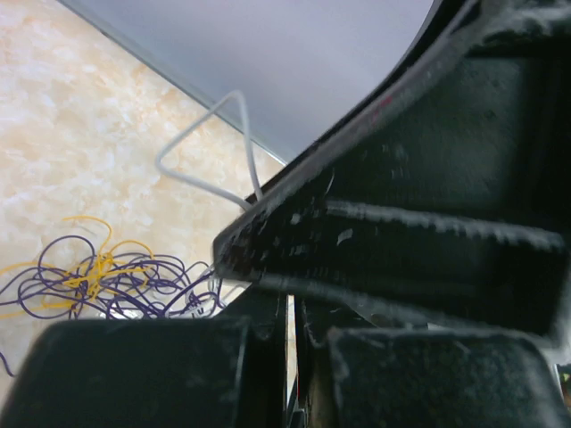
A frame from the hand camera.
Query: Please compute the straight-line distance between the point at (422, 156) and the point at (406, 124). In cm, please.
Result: About 0.8cm.
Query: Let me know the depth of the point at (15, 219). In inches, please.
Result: About 12.9in.
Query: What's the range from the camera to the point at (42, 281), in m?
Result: About 0.319m.
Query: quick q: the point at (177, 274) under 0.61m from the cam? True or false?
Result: True.
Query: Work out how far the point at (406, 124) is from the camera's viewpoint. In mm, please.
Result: About 73mm.
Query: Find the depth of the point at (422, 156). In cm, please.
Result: About 7.5cm.
